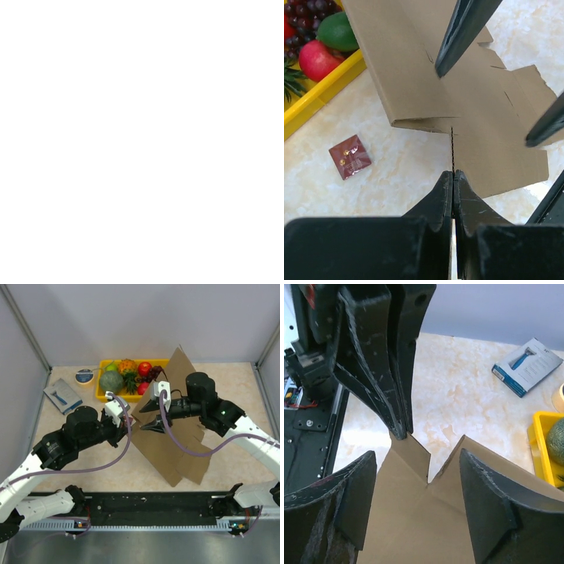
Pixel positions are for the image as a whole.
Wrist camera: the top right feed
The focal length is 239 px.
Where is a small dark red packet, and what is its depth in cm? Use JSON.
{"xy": [349, 156], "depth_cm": 44.4}
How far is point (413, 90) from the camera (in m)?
0.17
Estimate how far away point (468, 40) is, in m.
0.12
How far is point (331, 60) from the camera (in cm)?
42.7
